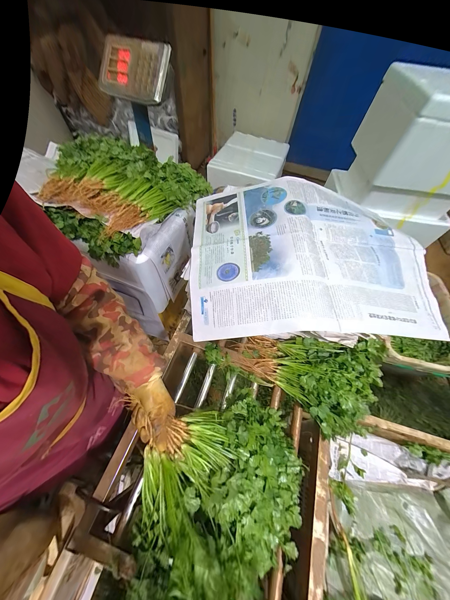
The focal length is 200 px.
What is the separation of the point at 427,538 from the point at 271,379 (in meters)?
0.547

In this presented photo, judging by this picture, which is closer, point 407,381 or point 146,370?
point 146,370

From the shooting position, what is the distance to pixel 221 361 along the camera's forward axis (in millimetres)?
533

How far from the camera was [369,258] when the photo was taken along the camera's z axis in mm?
434

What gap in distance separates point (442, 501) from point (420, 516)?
3.22 inches

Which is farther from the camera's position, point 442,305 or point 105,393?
point 442,305

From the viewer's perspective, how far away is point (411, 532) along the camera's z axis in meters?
0.502

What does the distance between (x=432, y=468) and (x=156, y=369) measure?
838 millimetres

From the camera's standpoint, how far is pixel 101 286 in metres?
0.343

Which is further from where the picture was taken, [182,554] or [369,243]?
[369,243]

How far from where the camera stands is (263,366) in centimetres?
52.5

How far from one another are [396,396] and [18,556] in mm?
1733

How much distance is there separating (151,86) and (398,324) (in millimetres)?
985

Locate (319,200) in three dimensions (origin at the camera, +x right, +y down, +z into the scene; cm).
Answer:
(22.4, -23.4, 47.5)

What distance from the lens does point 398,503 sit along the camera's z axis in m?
0.533

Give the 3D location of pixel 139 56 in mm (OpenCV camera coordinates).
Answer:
(-277, -791, 651)

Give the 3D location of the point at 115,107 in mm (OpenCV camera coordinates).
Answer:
(-1076, -1888, 1970)

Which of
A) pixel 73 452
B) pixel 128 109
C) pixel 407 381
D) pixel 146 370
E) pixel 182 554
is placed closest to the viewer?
pixel 182 554

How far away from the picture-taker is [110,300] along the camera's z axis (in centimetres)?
35.9

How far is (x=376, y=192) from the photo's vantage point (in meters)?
1.135

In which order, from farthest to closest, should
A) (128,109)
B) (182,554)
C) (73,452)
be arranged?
(128,109), (73,452), (182,554)

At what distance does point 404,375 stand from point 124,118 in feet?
10.696

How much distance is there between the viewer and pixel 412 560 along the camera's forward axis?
18.74 inches
